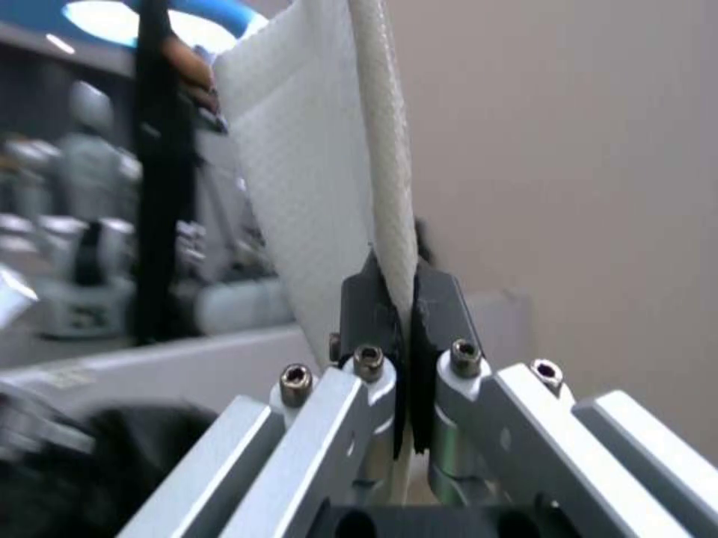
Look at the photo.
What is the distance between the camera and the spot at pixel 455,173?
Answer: The spot at pixel 455,173 sits about 1.79 m away.
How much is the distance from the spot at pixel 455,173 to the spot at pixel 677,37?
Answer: About 0.85 m.
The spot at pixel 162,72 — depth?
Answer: 1.64 m.
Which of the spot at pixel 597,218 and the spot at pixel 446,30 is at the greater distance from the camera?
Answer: Farther: the spot at pixel 446,30
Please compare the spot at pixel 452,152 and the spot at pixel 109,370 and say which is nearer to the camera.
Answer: That's the spot at pixel 109,370.
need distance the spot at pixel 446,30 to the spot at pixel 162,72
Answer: About 1.35 m, straight-line.
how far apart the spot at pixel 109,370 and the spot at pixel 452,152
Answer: Around 1.59 m.
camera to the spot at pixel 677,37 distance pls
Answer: The camera is 1.16 m from the spot at pixel 677,37.
